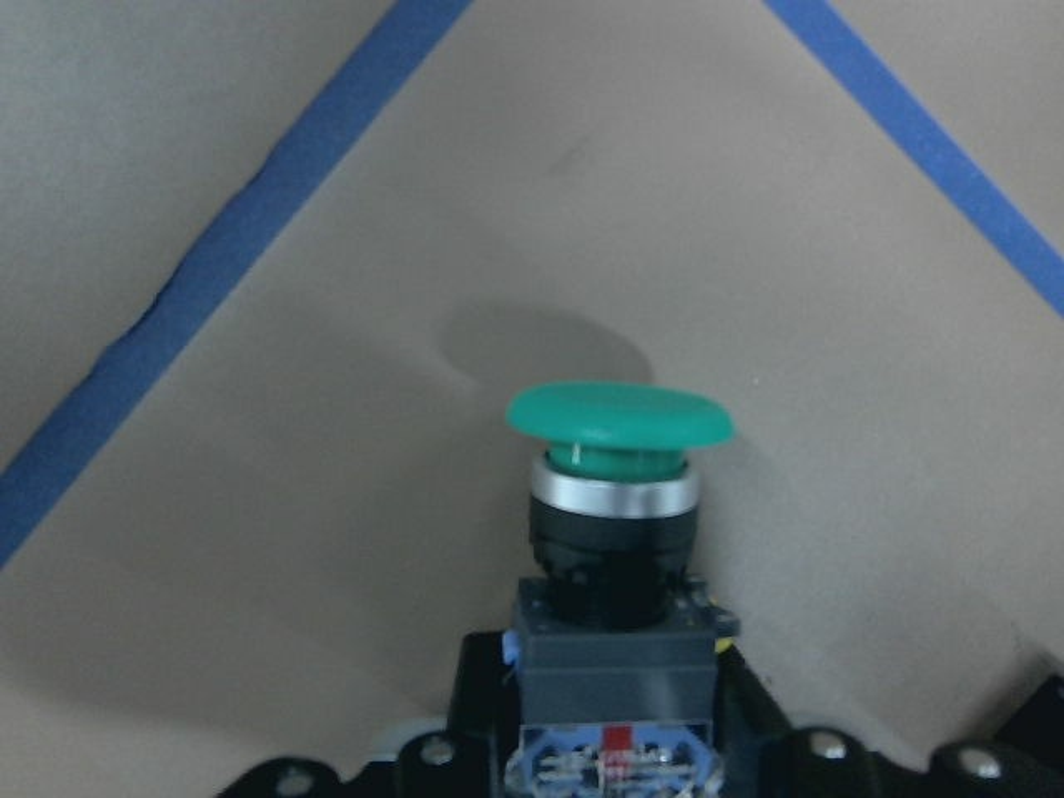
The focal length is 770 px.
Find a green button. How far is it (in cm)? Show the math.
Location: (610, 431)
Edge pixels: (526, 432), (732, 432)
Size in pixels = 732 − 526 = 206 px
Actual size ≈ 3.6 cm
Depth = focal length × actual size / size in pixels = 770 × 3.6 / 206 = 13.5 cm
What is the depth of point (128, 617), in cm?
14.0
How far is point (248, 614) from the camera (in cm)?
14.4
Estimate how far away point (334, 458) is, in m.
0.144
